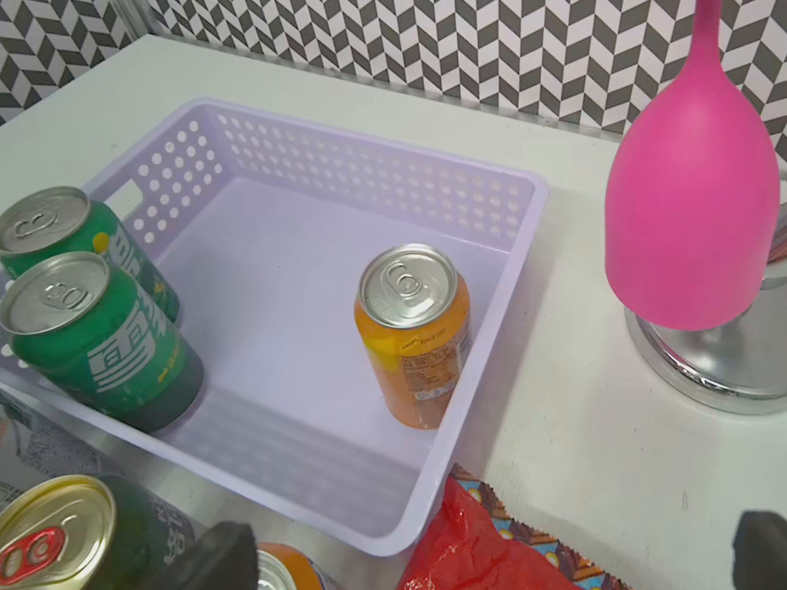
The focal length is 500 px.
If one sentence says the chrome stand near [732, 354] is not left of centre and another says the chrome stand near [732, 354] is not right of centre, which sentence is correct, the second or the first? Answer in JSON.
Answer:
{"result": "the first"}
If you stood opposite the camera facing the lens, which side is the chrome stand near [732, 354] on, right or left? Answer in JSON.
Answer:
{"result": "left"}
